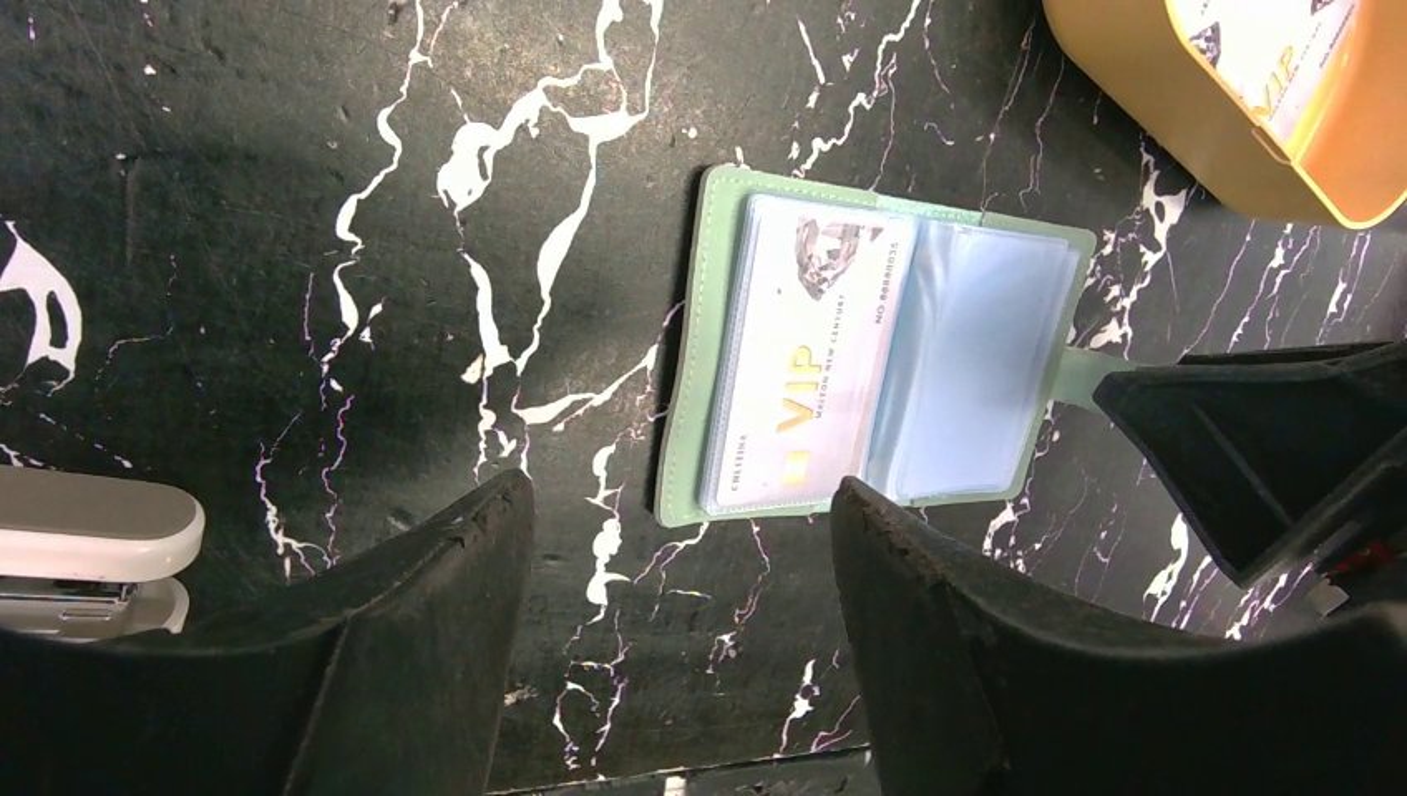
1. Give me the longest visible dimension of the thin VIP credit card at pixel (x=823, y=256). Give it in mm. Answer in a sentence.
Measured end to end, the thin VIP credit card at pixel (x=823, y=256) is approximately 91 mm.
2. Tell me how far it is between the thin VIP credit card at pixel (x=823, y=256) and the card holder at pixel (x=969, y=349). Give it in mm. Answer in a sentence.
The real-world distance between the thin VIP credit card at pixel (x=823, y=256) and the card holder at pixel (x=969, y=349) is approximately 67 mm.
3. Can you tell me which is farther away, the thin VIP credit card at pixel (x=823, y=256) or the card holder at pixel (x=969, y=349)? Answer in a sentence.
From the camera's viewpoint, the farther of the thin VIP credit card at pixel (x=823, y=256) and the card holder at pixel (x=969, y=349) is the card holder.
